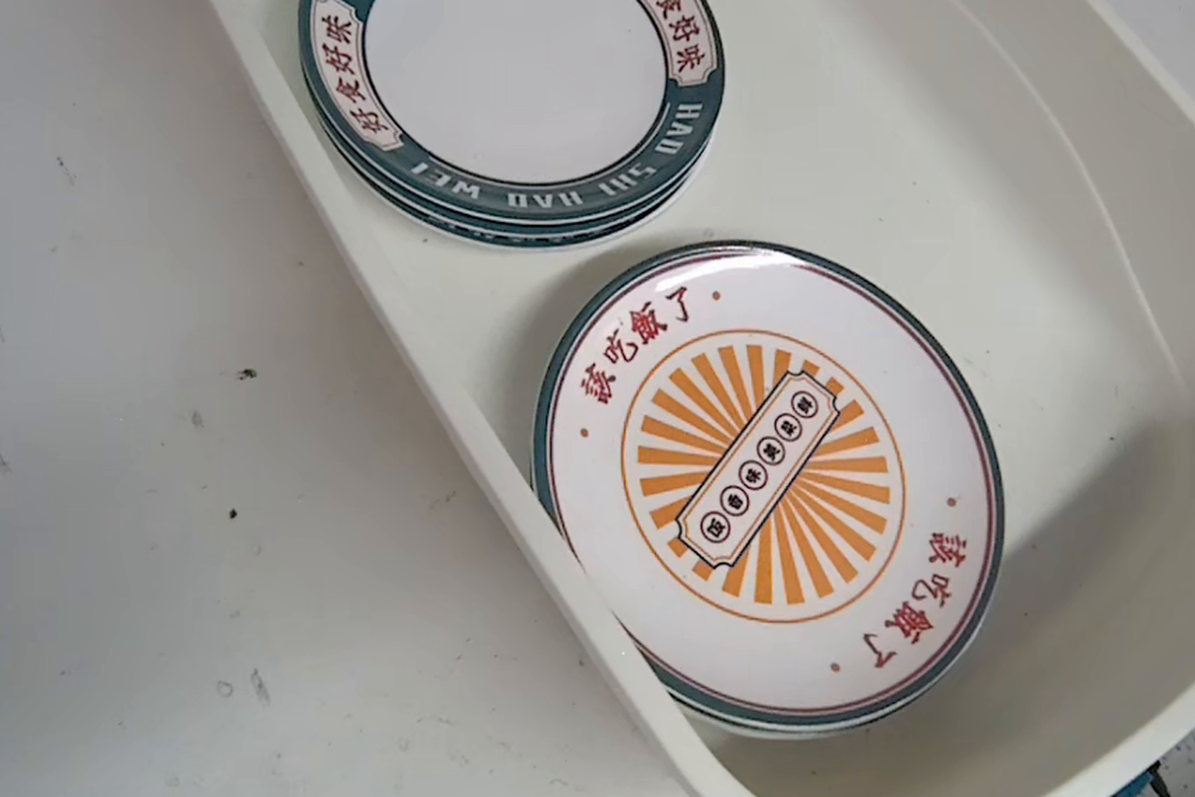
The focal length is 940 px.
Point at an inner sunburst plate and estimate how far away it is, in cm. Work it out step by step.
Position in the image: (765, 448)
Edges: (634, 270), (922, 691)
Apparent size = sqrt((922 - 634)**2 + (691 - 270)**2) = 510 px
True size ~ 18.1 cm
Distance from the camera = focal length * true size / apparent size = 940 * 18.1 / 510 = 33.4 cm
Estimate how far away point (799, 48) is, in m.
0.48
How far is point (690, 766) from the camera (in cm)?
23.9
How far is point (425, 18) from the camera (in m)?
0.41
